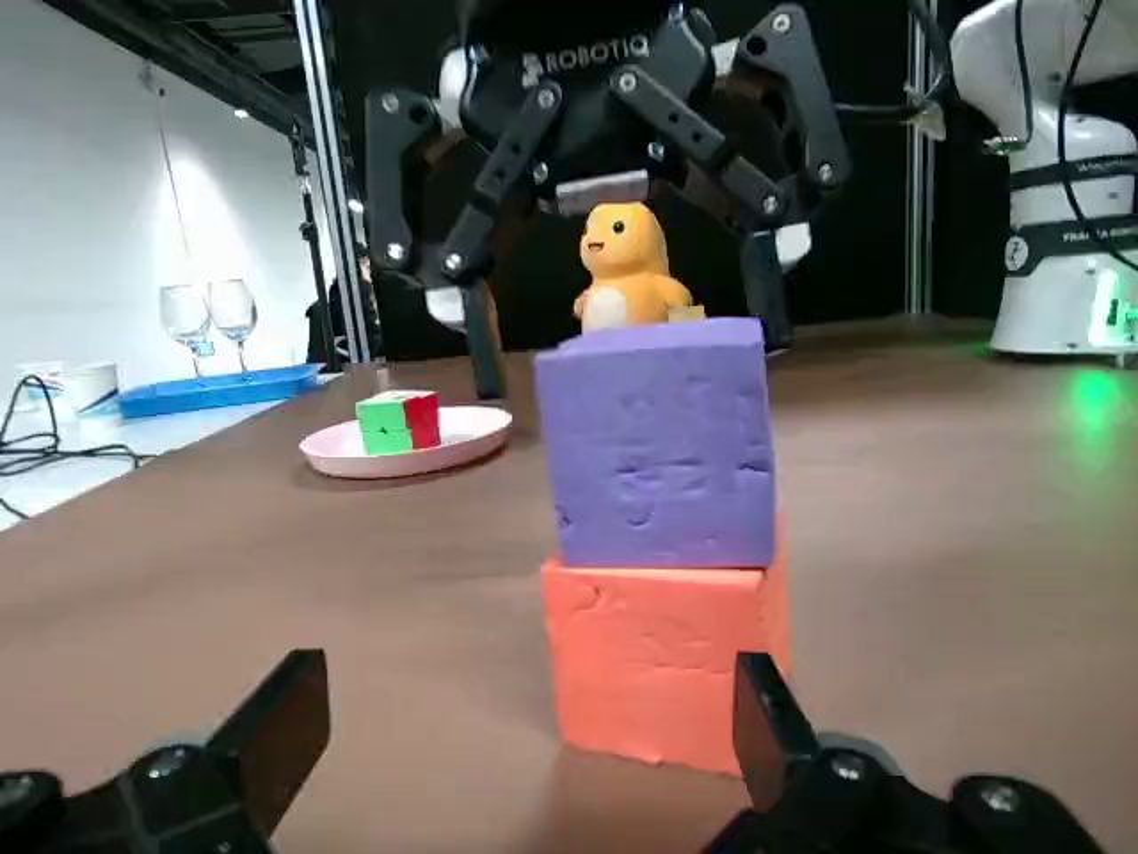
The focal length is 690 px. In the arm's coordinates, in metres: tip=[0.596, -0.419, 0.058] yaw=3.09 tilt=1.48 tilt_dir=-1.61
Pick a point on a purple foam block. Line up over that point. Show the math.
Purple foam block: at (658, 445)
Spot straight below the gripper: below the image
Gap right in the image ≈ 0.035 m
Gap up in the image ≈ 0.041 m
Image right, in the arm's axes = (cos(yaw), sin(yaw)) = (cos(3.09), sin(3.09)) = (-0.999, 0.052)
Image up, in the arm's axes = (-sin(yaw), cos(yaw)) = (-0.052, -0.999)
Move = gap right · image right + gap up · image up = 0.035 · (-0.999, 0.052) + 0.041 · (-0.052, -0.999) = (-0.037, -0.039) m
New position = tip + move = (0.596, -0.419) + (-0.037, -0.039) = (0.559, -0.458) m
Length of the move = √((-0.037)² + (-0.039)²) = 0.054 m
Lined up already (within 0.02 m)? 0.054 ≥ 0.02, so no
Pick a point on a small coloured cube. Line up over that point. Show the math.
Small coloured cube: at (397, 420)
Spot straight below the gripper: below the image
Gap right in the image ≈ -0.145 m
Gap up in the image ≈ 0.408 m
Image right, in the arm's axes = (cos(yaw), sin(yaw)) = (cos(3.09), sin(3.09)) = (-0.999, 0.052)
Image up, in the arm's axes = (-sin(yaw), cos(yaw)) = (-0.052, -0.999)
Move = gap right · image right + gap up · image up = -0.145 · (-0.999, 0.052) + 0.408 · (-0.052, -0.999) = (0.124, -0.415) m
New position = tip + move = (0.596, -0.419) + (0.124, -0.415) = (0.720, -0.834) m
Length of the move = √(0.124² + (-0.415)²) = 0.433 m
Lined up already (within 0.02 m)? 0.433 ≥ 0.02, so no
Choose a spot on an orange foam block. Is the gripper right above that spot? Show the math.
Orange foam block: at (658, 659)
Spot straight below the gripper: below the image
Gap right in the image ≈ 0.029 m
Gap up in the image ≈ 0.037 m
Image right, in the arm's axes = (cos(yaw), sin(yaw)) = (cos(3.09), sin(3.09)) = (-0.999, 0.052)
Image up, in the arm's axes = (-sin(yaw), cos(yaw)) = (-0.052, -0.999)
Move = gap right · image right + gap up · image up = 0.029 · (-0.999, 0.052) + 0.037 · (-0.052, -0.999) = (-0.031, -0.035) m
New position = tip + move = (0.596, -0.419) + (-0.031, -0.035) = (0.565, -0.454) m
Length of the move = √((-0.031)² + (-0.035)²) = 0.047 m
Lined up (within 0.02 m)? 0.047 ≥ 0.02, so no
